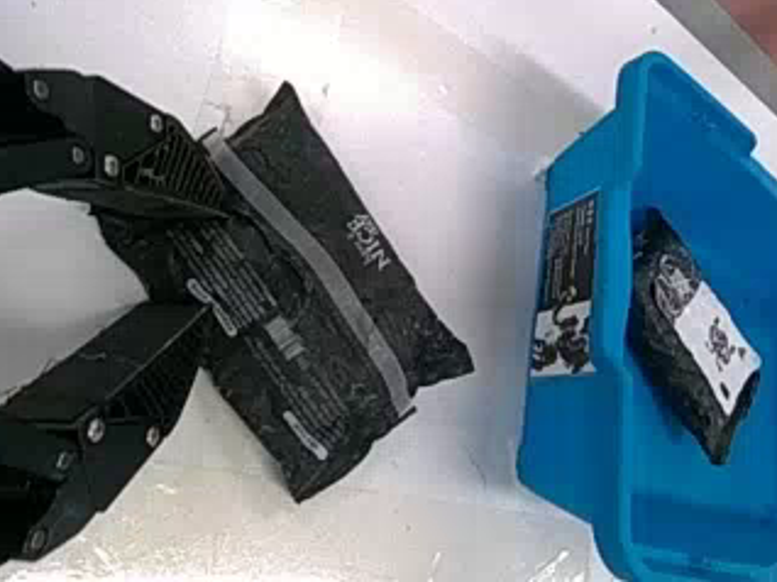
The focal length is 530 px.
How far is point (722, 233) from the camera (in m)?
0.385
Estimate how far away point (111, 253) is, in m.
0.185
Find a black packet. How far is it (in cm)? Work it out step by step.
Pixel: (700, 360)
Endpoints: (643, 367), (726, 311)
Size in pixels = sqrt((726 - 643)**2 + (367 - 311)**2) = 100 px
Actual size ~ 6.5 cm
Depth = focal length * actual size / size in pixels = 530 * 6.5 / 100 = 34.5 cm
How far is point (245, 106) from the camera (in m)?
0.223
